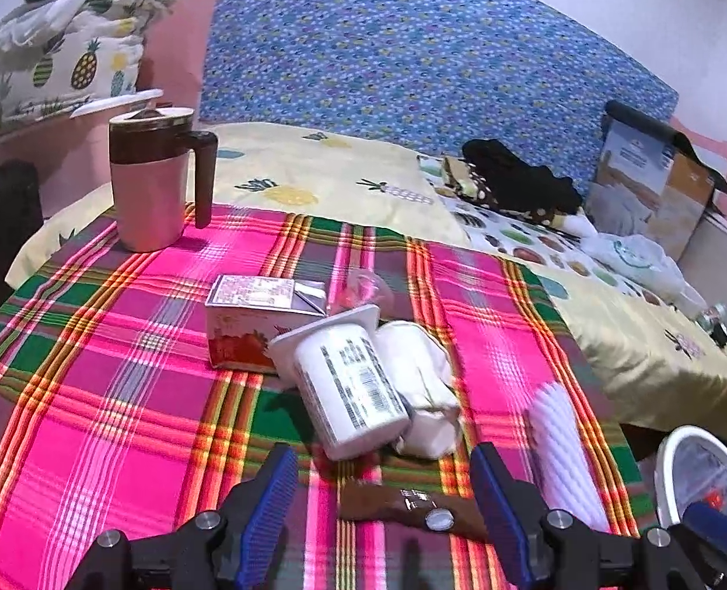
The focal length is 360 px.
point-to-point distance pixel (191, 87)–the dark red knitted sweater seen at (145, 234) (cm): no dark red knitted sweater in view
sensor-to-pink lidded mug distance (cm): 27.9
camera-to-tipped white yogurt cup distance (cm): 16.4
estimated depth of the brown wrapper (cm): 15.4
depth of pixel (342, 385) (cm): 16.5
